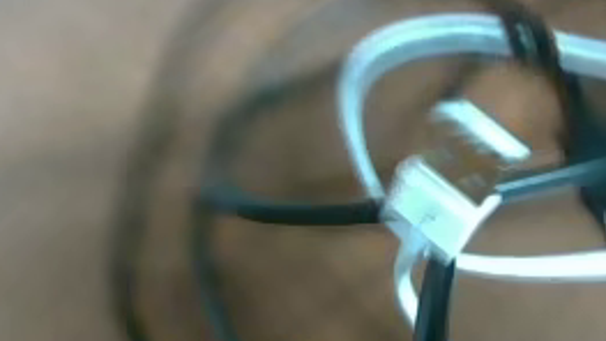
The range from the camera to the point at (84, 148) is 26.8 centimeters.
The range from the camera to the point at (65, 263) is 24.8 centimeters.
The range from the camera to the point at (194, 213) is 24.5 centimeters.
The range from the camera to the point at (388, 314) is 21.1 centimeters.
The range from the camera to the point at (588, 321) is 19.5 centimeters.
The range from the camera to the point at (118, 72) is 28.1 centimeters.
